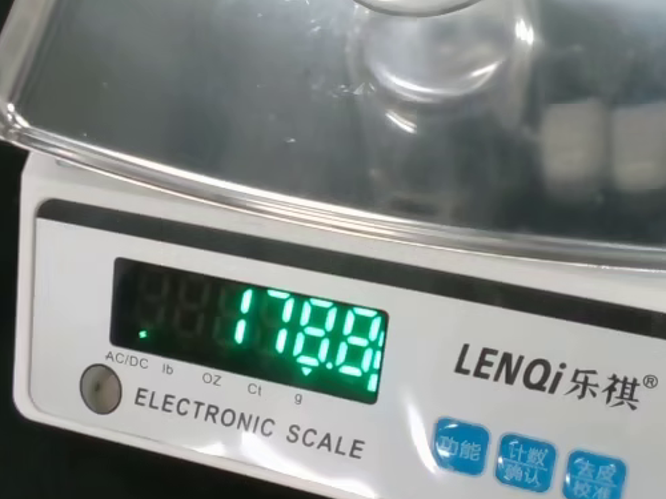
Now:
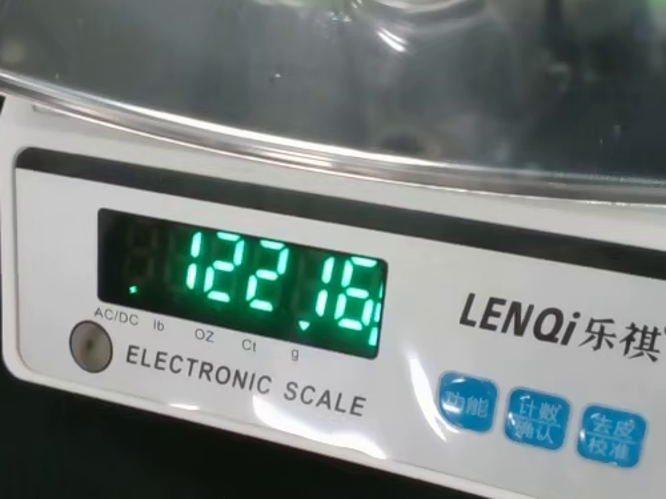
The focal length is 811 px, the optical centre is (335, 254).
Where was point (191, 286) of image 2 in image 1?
[199, 332]
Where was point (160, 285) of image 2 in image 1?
[170, 331]
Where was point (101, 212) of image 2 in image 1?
[118, 261]
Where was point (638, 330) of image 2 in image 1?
[619, 381]
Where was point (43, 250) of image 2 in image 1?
[58, 296]
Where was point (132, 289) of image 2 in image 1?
[142, 334]
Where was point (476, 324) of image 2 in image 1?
[470, 372]
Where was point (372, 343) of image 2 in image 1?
[371, 389]
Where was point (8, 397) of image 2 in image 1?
[12, 439]
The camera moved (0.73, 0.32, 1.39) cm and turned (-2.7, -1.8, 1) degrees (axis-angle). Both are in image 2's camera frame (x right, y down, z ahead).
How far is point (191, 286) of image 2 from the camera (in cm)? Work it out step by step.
Same point in image 1: (199, 332)
Lens distortion: small
Without the rotation = (199, 332) rotated by (2.7, 1.8, -1) degrees = (227, 295)
Disparity in x = 227 - 191 = 36 px
Pixels from centre = 227 - 335 = -108 px
Depth = (focal length * move right - pixels from centre * move ahead) / disparity = (811 * 0.73 - (-108) * 1.39) / 36 = (592.03 - (-150.12)) / 36 = 742.15 / 36 = 20.6 cm
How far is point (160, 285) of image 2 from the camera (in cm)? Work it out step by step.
Same point in image 1: (170, 331)
Lens distortion: small
Without the rotation = (170, 331) rotated by (2.7, 1.8, -1) degrees = (198, 295)
Disparity in x = 198 - 160 = 38 px
Pixels from centre = 198 - 335 = -137 px
Depth = (focal length * move right - pixels from centre * move ahead) / disparity = (811 * 0.73 - (-137) * 1.39) / 38 = (592.03 - (-190.43)) / 38 = 782.46 / 38 = 20.6 cm
